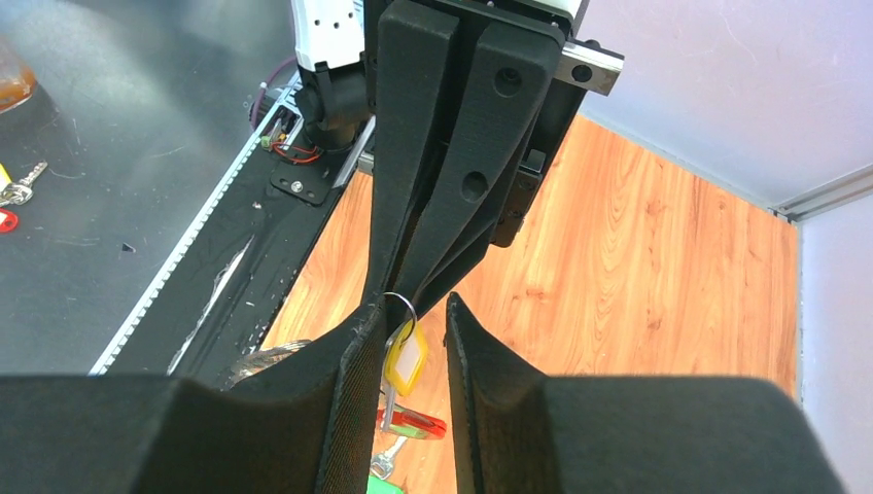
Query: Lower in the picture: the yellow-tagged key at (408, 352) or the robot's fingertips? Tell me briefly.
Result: In the picture, the yellow-tagged key at (408, 352) appears lower than the robot's fingertips.
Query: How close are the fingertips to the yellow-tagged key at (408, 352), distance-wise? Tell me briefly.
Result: Something like 19 mm.
